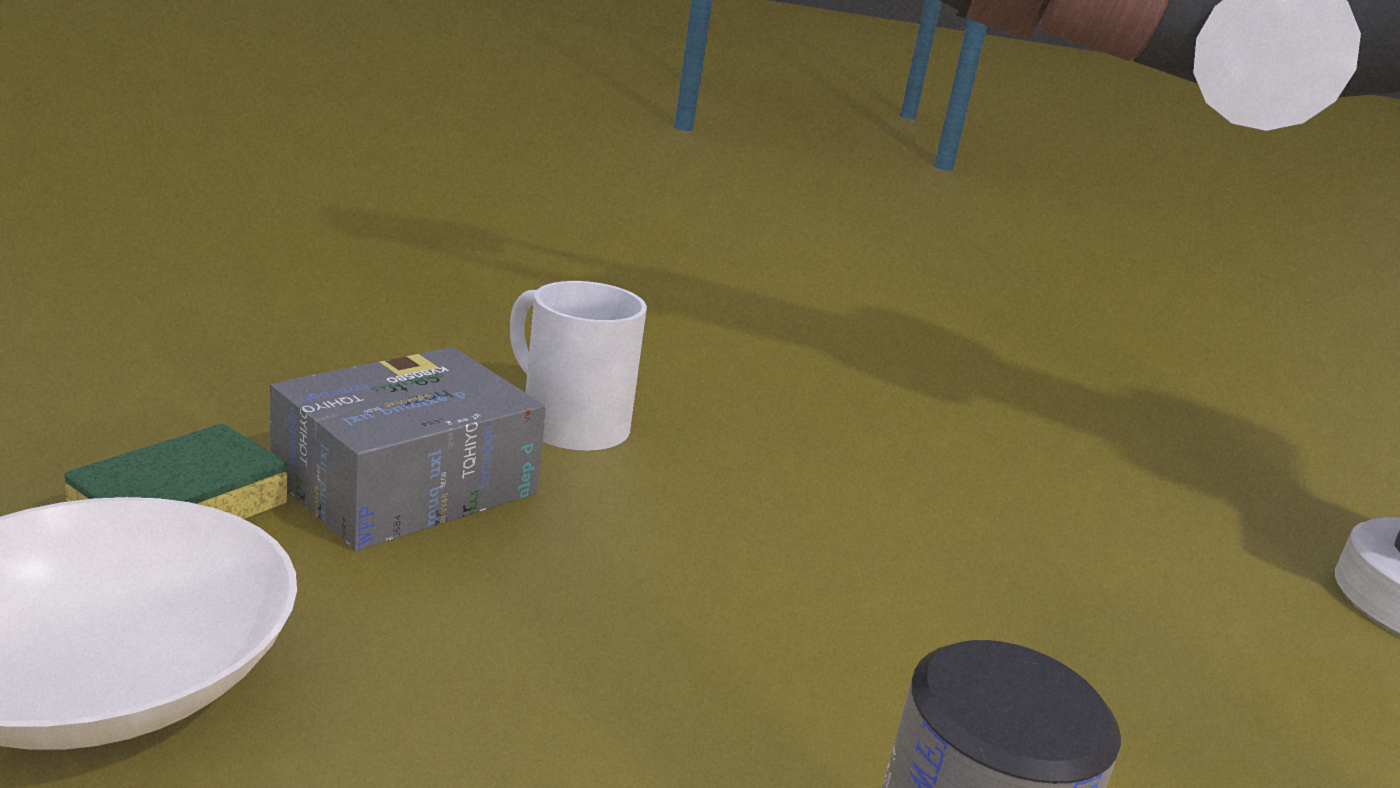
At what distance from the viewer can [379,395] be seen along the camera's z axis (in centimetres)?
63.8

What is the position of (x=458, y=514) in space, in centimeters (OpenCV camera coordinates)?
(-13.3, 6.6, 64.2)

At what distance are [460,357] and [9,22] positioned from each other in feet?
4.52

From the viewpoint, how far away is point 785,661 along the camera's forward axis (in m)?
0.57

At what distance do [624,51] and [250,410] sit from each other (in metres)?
1.67

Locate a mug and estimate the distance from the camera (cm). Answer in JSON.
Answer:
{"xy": [581, 360], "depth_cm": 71.2}

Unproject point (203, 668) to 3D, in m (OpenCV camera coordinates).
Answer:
(-0.212, 0.117, 0.498)

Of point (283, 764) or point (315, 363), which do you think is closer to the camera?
point (283, 764)

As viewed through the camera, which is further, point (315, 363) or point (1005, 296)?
point (1005, 296)

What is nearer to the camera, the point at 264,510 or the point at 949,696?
the point at 949,696

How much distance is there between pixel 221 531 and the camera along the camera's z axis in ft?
1.77

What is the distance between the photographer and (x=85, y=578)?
0.53 m

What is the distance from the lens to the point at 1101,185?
174.2cm

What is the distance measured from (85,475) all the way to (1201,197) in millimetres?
1632

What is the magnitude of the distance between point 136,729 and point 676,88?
1671 mm

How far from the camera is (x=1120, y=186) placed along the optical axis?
1.76 m

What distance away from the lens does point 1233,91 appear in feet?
2.18

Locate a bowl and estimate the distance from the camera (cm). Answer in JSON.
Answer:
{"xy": [129, 616], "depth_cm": 52.3}

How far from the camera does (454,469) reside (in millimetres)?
627
